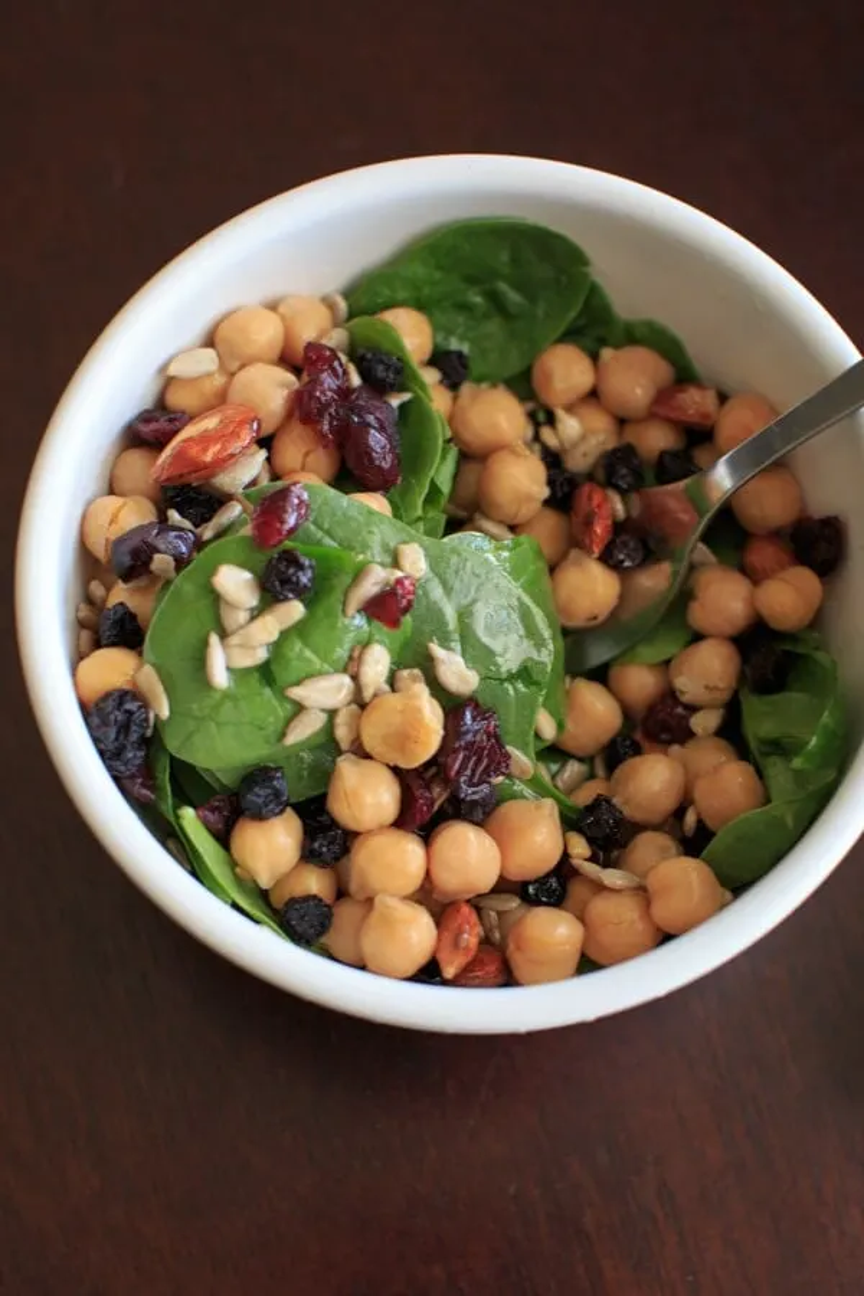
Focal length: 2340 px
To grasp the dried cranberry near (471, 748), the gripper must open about 0.4 inches.
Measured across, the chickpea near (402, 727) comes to 0.4 inches.
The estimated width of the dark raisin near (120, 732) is 0.3 inches.
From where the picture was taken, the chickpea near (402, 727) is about 12.2 inches away.
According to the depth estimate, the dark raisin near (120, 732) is 12.2 inches from the camera.
